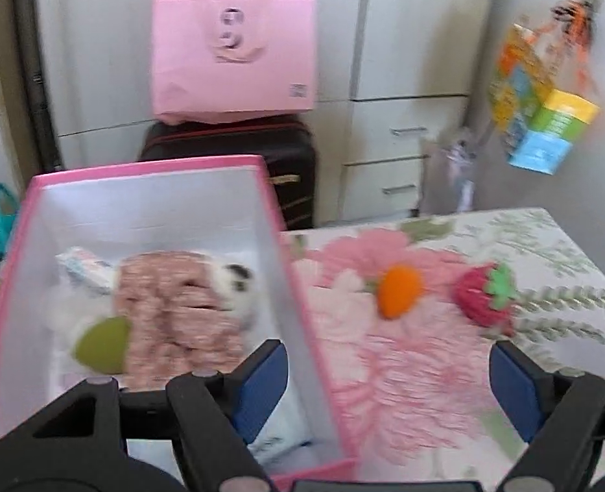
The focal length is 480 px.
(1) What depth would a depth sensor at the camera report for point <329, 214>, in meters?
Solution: 1.350 meters
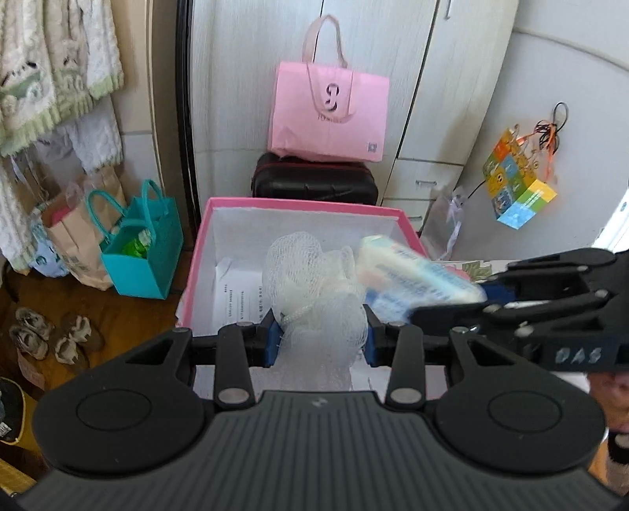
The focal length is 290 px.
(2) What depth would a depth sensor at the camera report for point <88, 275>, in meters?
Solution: 0.761 meters
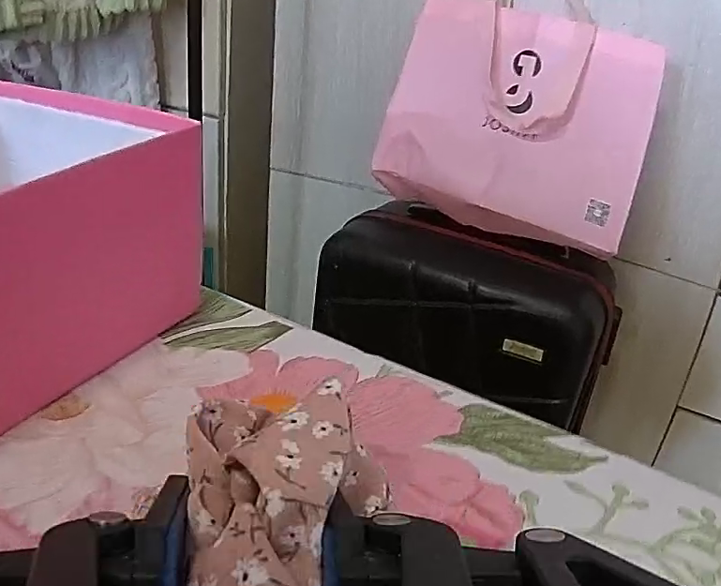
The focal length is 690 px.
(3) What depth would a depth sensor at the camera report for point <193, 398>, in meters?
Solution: 0.320 meters
